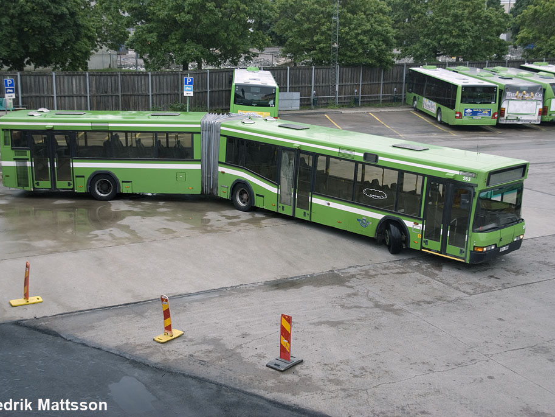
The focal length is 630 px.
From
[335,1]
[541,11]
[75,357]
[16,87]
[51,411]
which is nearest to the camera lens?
[51,411]

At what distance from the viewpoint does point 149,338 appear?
11153 mm

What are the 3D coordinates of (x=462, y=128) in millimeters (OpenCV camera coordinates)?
(11542, -4960, 39283)

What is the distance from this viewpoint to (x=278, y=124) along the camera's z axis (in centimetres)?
2017

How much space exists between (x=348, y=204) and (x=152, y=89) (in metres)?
24.3

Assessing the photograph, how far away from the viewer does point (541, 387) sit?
386 inches

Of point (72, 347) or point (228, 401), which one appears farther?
point (72, 347)

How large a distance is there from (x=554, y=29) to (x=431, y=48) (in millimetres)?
12368

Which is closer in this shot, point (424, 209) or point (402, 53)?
point (424, 209)

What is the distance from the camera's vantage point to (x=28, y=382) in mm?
9449

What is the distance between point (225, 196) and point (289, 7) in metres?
28.8

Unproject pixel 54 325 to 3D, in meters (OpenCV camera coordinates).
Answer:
(-4.18, 2.18, 11.68)

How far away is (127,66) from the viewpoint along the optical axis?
71.0m

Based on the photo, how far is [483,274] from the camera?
15206 mm

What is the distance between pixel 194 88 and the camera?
39.4m

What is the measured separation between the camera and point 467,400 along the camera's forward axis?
9.31 meters

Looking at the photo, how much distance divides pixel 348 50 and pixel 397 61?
1515cm

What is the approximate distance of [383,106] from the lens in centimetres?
4663

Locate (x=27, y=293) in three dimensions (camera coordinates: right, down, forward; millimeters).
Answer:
(-5046, 1714, 12569)

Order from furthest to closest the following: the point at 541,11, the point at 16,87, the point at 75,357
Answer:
1. the point at 541,11
2. the point at 16,87
3. the point at 75,357

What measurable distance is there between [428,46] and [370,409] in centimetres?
4523

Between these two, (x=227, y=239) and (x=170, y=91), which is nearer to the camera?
(x=227, y=239)

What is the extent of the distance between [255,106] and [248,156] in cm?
1489
